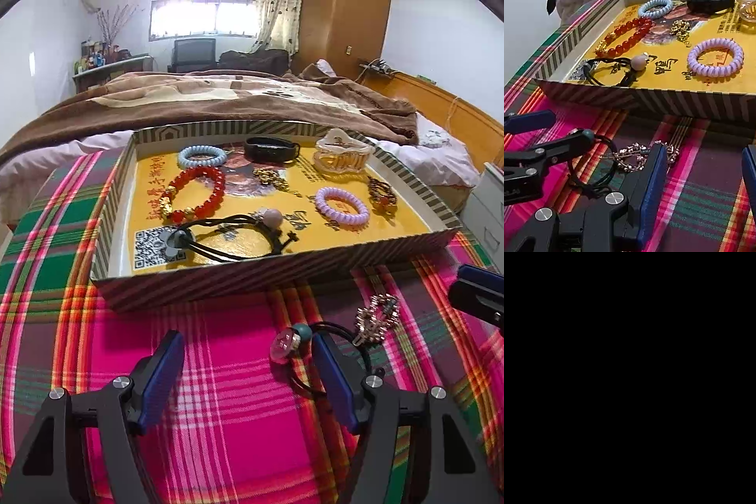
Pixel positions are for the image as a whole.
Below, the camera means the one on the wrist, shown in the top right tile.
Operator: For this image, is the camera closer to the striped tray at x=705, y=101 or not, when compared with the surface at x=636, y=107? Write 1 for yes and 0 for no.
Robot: 1
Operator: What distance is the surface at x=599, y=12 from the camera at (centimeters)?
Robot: The camera is 33 cm from the surface at x=599, y=12.
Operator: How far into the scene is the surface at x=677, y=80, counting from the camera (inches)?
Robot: It's about 8 in away.
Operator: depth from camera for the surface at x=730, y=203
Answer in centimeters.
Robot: I'd say 14 cm.
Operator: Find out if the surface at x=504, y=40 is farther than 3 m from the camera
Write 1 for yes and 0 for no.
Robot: 0
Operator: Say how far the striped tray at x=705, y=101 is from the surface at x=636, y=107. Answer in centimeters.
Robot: Roughly 7 cm in a straight line.
